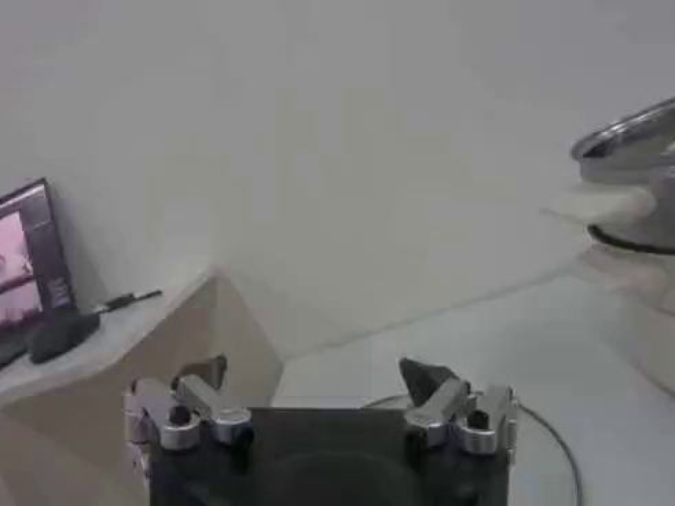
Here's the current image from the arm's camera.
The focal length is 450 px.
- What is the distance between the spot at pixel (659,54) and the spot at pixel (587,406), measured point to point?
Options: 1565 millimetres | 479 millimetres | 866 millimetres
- 479 millimetres
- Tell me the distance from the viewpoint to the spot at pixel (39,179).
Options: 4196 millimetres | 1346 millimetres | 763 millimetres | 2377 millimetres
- 763 millimetres
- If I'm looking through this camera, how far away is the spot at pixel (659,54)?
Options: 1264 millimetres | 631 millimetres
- 631 millimetres
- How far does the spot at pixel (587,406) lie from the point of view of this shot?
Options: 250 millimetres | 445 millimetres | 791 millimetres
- 445 millimetres
